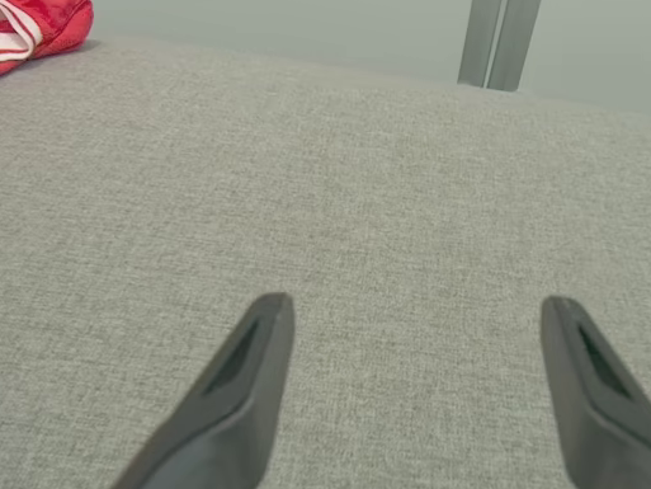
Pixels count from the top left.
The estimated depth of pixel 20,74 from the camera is 37 centimetres.
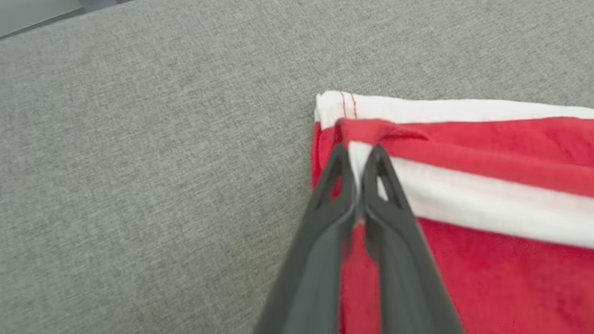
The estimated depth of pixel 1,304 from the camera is 14 centimetres.
